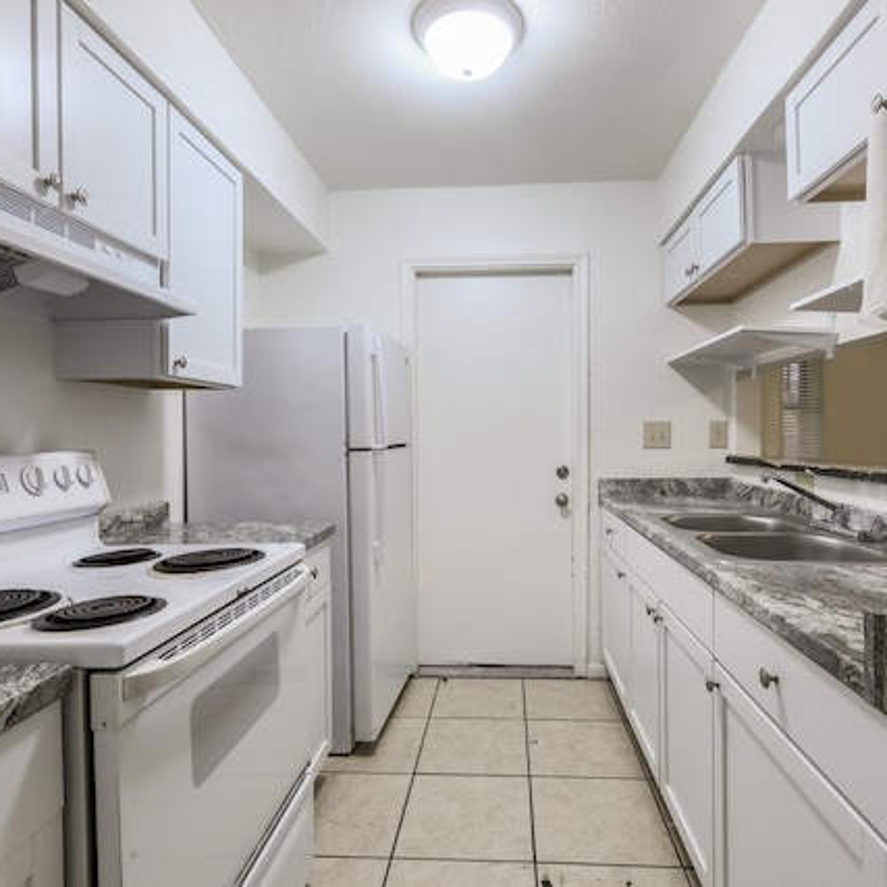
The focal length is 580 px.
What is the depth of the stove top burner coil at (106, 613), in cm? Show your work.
Opposite edges: (32, 627), (166, 601)
Real size ~ 21.5 cm
Size in the image = sqrt((166 - 32)**2 + (627 - 601)**2) = 136 px
Distance from the camera = focal length * real size / size in the image = 580 * 21.5 / 136 = 91.7 cm
